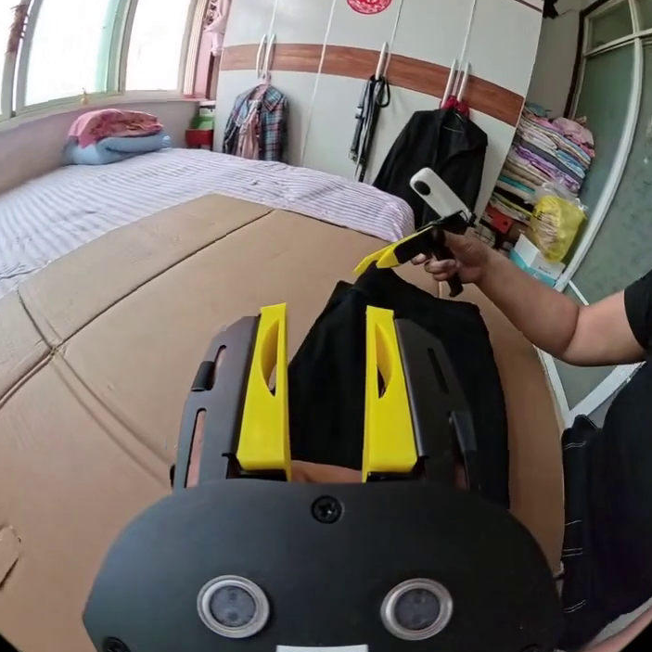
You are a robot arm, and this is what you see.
<question>Give me the range from the camera to point (380, 138).</question>
<answer>198.7 centimetres</answer>
<question>how far away is point (510, 160) from point (380, 138)</question>
<answer>126.3 centimetres</answer>
<question>Please tell me the depth of point (274, 271) as seen from the camera.</question>
<answer>57.7 centimetres</answer>
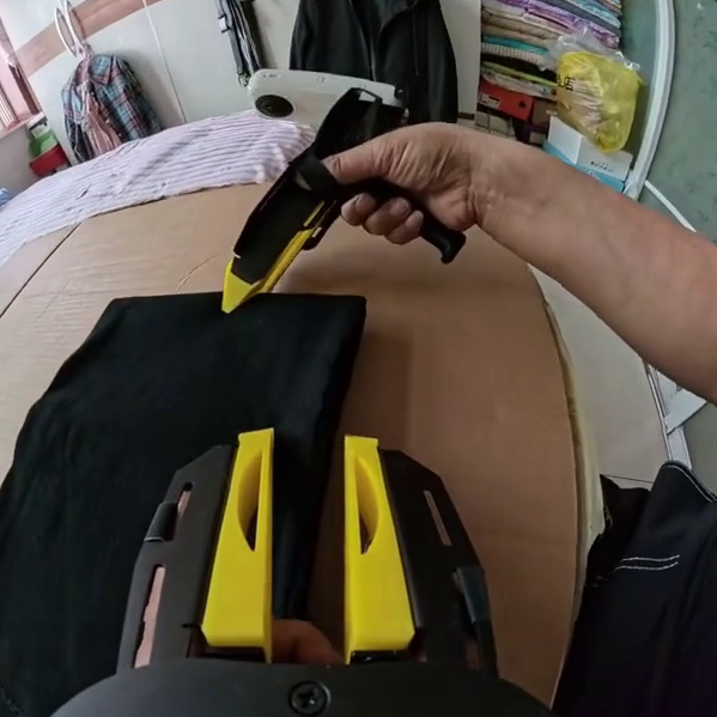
<question>Give me the range from the camera to point (168, 218).</question>
<answer>52.9 centimetres</answer>
<question>how far away is point (37, 548) from point (141, 235)</question>
<answer>52.3 centimetres</answer>
<question>Please tell me the depth of point (37, 548) as seen from the camera.</question>
<answer>16.0 centimetres</answer>
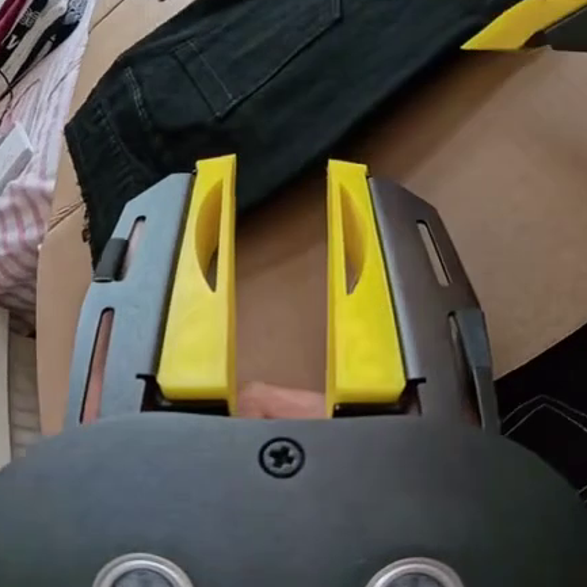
<question>Give me the range from the camera to point (39, 44).</question>
<answer>87.0 centimetres</answer>
<question>how far away is point (30, 34) from point (547, 147)</question>
<answer>138.2 centimetres</answer>
<question>Please tell me the depth of point (30, 34) as seen from the camera.</question>
<answer>83.6 centimetres</answer>
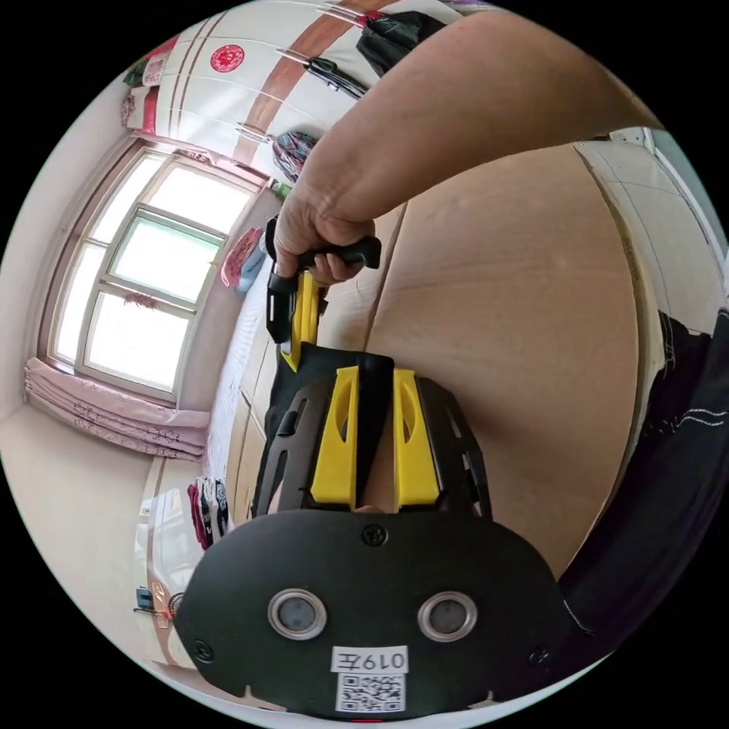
<question>Give me the range from the camera to point (522, 241).</question>
<answer>16.3 centimetres</answer>
<question>how far away is point (342, 326) from point (458, 295)</question>
<answer>20.4 centimetres</answer>
<question>Please tell me the depth of point (452, 320) as seen from the camera.</question>
<answer>21.2 centimetres</answer>
